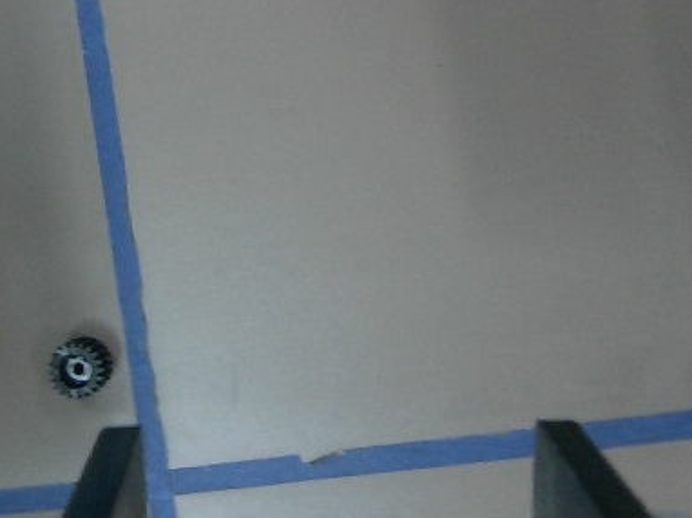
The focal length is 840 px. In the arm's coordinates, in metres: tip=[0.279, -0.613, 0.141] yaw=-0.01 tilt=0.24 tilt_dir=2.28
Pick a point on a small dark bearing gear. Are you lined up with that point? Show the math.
Small dark bearing gear: pixel (82, 359)
Spot straight below the gripper: (373, 341)
Gap right in the image ≈ -0.108 m
Gap up in the image ≈ -0.006 m
Image right, in the arm's axes = (cos(yaw), sin(yaw)) = (cos(-0.01), sin(-0.01)) = (1.000, -0.010)
Image up, in the arm's axes = (-sin(yaw), cos(yaw)) = (0.010, 1.000)
Move = gap right · image right + gap up · image up = -0.108 · (1.000, -0.010) + (-0.006) · (0.010, 1.000) = (-0.108, -0.005) m
Target = tip + move = (0.279, -0.613) + (-0.108, -0.005) = (0.171, -0.618) m
Length of the move = √((-0.108)² + (-0.005)²) = 0.108 m
Lined up (within 0.02 m)? 0.108 ≥ 0.02, so no
